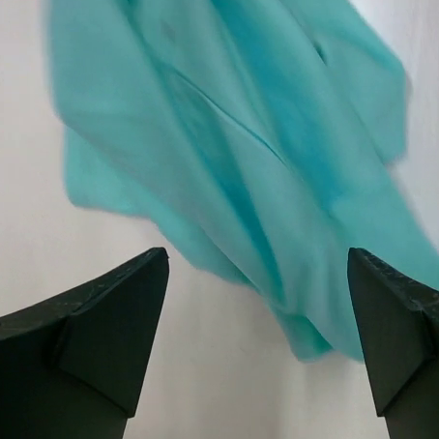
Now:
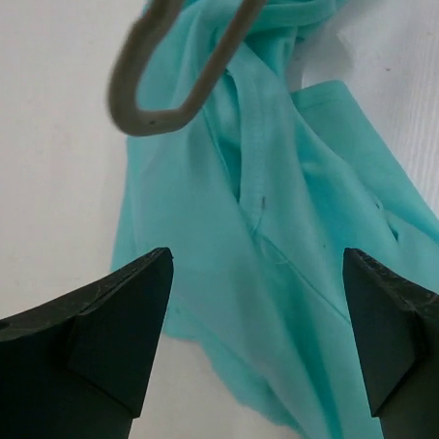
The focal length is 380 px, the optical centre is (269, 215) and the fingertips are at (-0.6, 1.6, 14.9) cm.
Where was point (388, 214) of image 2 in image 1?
[312, 31]
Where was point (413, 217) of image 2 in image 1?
[345, 34]
